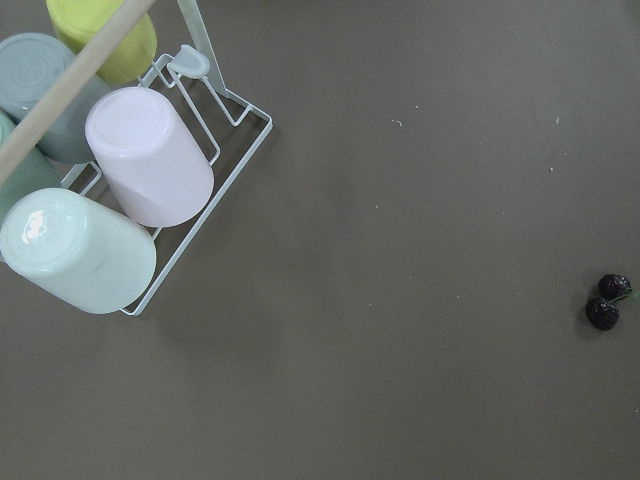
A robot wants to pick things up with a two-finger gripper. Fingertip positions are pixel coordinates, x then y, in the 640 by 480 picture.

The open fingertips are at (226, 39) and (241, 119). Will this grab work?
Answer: No

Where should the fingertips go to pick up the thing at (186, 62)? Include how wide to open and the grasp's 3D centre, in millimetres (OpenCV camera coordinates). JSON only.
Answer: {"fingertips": [[163, 95], [227, 71]], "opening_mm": 49, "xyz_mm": [-89, -115, 334]}

